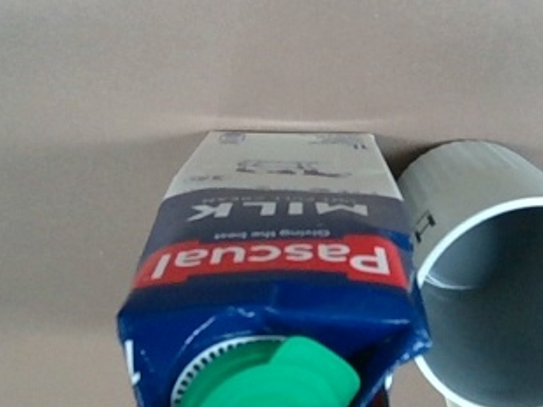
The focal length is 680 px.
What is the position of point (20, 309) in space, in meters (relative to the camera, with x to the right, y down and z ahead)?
(-0.121, 0.051, 0.338)

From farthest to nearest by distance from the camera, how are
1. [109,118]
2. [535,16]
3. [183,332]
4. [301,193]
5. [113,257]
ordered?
1. [113,257]
2. [109,118]
3. [535,16]
4. [301,193]
5. [183,332]

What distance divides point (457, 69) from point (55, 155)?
0.18m

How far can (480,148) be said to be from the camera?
0.29m

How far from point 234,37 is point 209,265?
17.7cm

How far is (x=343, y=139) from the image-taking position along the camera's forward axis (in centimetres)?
28.8

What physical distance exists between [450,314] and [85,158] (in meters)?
0.18

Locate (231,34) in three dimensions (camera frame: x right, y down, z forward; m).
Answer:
(-0.017, -0.073, 0.292)

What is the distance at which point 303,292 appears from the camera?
125 mm

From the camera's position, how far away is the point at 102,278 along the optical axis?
331 millimetres

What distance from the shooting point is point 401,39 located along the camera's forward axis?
0.946 feet

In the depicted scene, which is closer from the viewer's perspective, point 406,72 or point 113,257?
point 406,72

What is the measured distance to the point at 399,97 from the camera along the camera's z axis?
0.30 m

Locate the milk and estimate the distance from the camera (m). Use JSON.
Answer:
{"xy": [276, 264], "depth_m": 0.136}

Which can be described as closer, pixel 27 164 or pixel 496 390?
pixel 496 390

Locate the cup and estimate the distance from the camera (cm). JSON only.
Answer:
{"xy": [529, 300], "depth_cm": 29.2}

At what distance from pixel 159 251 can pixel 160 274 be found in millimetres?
12

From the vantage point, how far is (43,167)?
0.32 metres

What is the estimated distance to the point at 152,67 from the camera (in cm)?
29.8
